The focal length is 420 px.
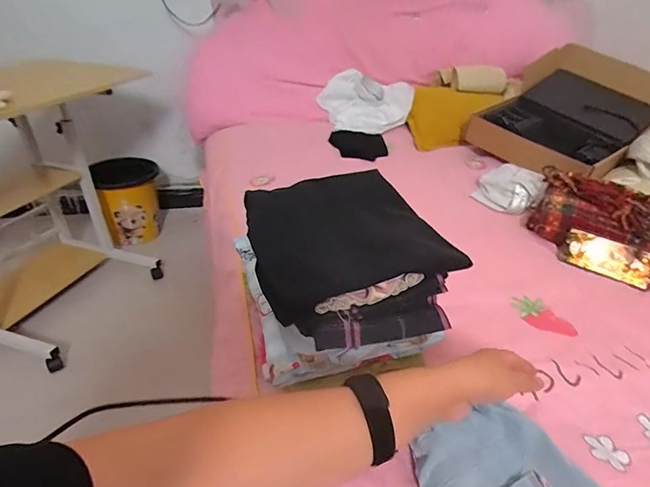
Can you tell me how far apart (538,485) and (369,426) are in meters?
0.22

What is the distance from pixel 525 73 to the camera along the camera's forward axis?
4.235 feet

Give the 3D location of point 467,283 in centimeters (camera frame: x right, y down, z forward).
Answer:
(24.5, 6.9, 70.4)

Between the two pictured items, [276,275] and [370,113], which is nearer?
[276,275]

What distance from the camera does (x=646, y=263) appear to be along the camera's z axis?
2.414 feet

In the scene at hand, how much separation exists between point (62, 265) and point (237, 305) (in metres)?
1.06

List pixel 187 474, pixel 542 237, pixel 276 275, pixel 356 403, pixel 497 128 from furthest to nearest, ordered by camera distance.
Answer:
pixel 497 128 → pixel 542 237 → pixel 276 275 → pixel 356 403 → pixel 187 474

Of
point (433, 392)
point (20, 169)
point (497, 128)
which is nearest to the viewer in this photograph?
point (433, 392)

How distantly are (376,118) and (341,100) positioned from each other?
152 mm

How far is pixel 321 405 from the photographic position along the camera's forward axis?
1.047 ft

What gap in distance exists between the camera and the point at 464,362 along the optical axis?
38.1 cm

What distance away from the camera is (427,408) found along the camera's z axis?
1.166 feet

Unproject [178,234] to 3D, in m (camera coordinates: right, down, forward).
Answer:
(-0.599, -0.038, 1.750)

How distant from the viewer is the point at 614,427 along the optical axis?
49.0cm

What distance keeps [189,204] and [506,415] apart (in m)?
1.65

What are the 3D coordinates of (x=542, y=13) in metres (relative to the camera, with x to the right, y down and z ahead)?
(0.811, -0.854, 1.512)

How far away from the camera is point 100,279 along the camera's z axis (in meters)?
1.45

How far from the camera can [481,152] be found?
1.21 meters

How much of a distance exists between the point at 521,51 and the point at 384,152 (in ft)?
2.92

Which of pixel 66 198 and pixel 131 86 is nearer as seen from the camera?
pixel 131 86

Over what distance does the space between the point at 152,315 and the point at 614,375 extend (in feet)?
3.95

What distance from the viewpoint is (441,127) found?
1.27 meters

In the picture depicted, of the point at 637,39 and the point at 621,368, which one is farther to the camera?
the point at 637,39
